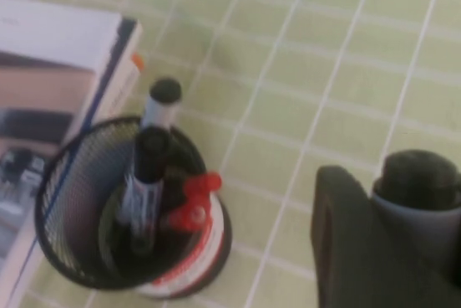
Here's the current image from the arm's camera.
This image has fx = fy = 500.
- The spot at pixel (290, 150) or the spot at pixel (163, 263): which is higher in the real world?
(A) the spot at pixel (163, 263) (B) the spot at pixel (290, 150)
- A
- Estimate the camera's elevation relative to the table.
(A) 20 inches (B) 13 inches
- B
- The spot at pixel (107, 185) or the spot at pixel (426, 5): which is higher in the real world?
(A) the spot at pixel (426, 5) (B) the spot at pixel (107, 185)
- B
